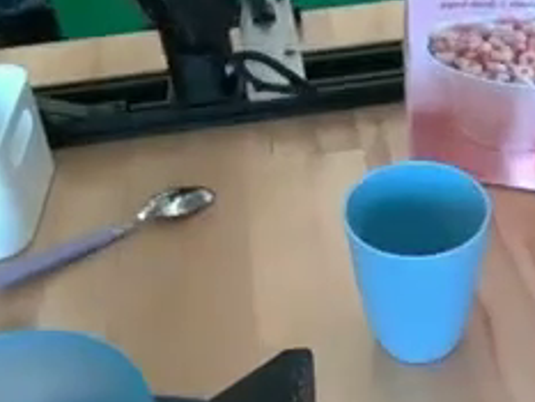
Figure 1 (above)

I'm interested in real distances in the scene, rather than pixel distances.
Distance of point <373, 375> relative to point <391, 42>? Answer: 38.5 centimeters
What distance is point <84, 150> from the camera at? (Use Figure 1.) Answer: 66.8 centimeters
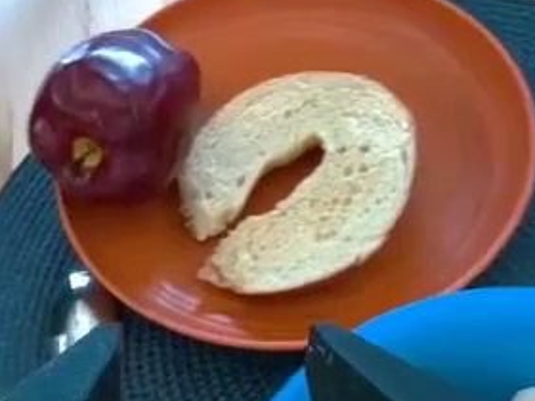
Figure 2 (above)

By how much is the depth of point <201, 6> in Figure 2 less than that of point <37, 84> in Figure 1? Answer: 43.7 centimeters
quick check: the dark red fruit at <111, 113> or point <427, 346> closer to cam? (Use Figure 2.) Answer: point <427, 346>
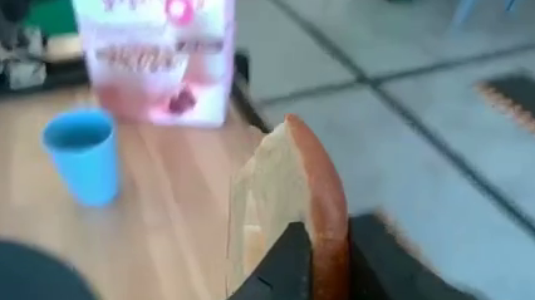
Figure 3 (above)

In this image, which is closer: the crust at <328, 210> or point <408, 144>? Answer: the crust at <328, 210>
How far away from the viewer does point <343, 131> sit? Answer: 208.0 centimeters
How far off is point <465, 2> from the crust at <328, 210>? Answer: 359.5 centimeters
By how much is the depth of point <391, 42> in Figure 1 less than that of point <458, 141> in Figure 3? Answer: 136.0 centimeters
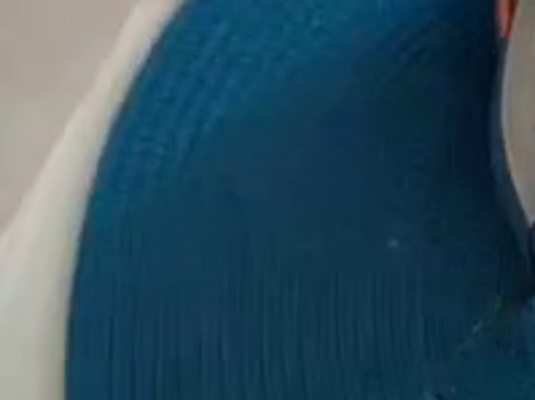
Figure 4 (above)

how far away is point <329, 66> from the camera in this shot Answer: 25.5 centimeters
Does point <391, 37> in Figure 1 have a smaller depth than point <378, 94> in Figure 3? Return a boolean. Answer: true
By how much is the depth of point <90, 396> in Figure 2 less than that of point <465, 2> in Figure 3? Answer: 308.9 centimeters
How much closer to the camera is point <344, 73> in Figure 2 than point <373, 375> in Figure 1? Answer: 15.4 centimeters
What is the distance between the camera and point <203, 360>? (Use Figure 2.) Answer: 24.6 centimeters
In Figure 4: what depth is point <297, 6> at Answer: 26.0 centimeters
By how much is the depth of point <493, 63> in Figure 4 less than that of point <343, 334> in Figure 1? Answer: 19.5 centimeters
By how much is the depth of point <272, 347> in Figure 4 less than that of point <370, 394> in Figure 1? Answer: 20.2 centimeters
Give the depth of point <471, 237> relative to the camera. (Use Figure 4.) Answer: 24.6 centimeters
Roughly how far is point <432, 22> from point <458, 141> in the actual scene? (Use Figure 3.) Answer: 150.3 centimeters
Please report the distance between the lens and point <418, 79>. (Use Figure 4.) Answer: 26.1 centimeters
